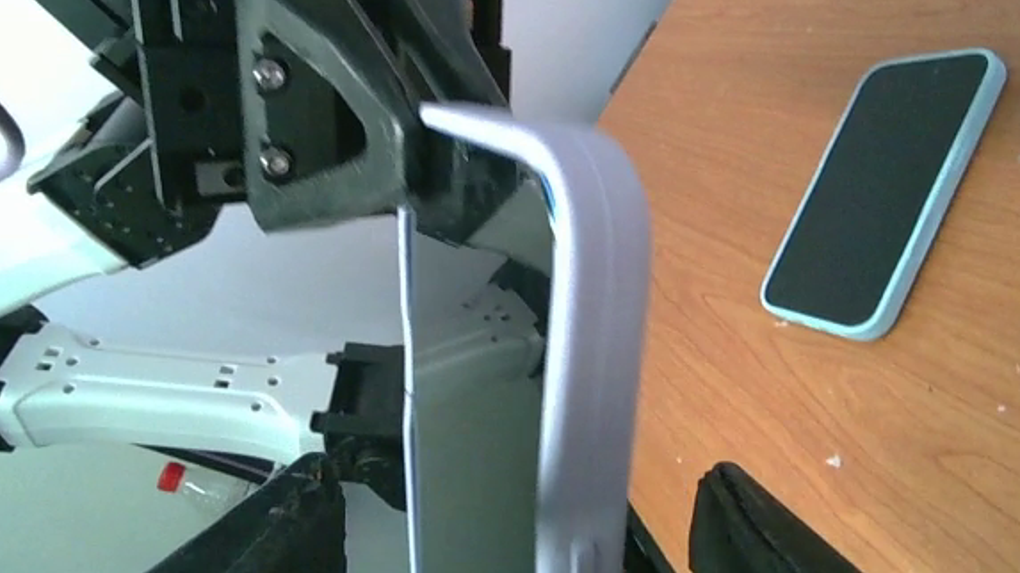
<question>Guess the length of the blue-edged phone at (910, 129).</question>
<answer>roughly 0.152 m</answer>
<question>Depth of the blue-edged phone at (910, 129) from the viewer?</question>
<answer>roughly 0.338 m</answer>
